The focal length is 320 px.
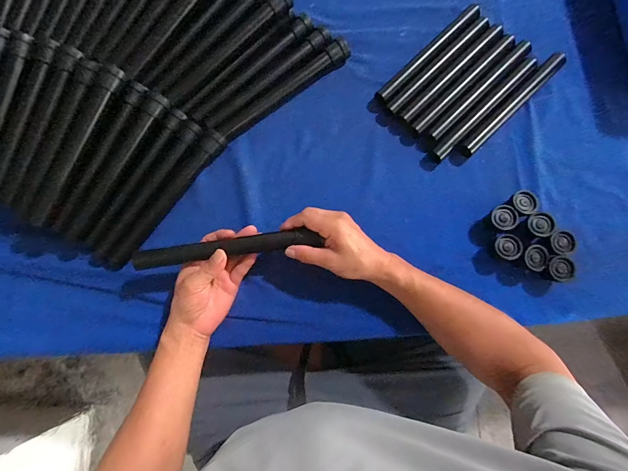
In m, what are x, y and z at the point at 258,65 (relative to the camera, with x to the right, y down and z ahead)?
(-0.091, -0.279, 0.519)

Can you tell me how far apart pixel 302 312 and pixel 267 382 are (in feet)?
0.56

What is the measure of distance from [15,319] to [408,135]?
0.65 meters

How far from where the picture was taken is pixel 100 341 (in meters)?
0.46

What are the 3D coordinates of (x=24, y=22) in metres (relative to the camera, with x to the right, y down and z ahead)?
(-0.426, -0.314, 0.465)

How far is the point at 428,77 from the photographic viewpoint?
488mm

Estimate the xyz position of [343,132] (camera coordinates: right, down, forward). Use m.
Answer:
(0.047, -0.166, 0.508)

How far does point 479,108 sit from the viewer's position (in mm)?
475

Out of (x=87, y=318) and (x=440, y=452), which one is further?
(x=87, y=318)

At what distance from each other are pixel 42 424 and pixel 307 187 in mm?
1378

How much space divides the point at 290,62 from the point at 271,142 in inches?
5.34

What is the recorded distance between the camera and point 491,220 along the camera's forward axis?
45.3cm

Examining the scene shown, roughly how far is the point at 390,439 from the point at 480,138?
0.42m

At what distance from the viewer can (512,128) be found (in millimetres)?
485

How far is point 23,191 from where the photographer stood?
44.2 centimetres

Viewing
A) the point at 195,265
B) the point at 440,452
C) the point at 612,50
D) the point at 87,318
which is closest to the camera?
the point at 440,452

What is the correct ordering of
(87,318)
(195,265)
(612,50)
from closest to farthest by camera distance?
(195,265) → (87,318) → (612,50)

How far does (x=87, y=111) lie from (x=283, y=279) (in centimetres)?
37.1

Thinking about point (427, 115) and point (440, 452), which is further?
point (427, 115)

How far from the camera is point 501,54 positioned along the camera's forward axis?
477 mm

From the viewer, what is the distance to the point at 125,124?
467mm

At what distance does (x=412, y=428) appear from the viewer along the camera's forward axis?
0.34 m

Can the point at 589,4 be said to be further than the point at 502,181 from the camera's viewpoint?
Yes
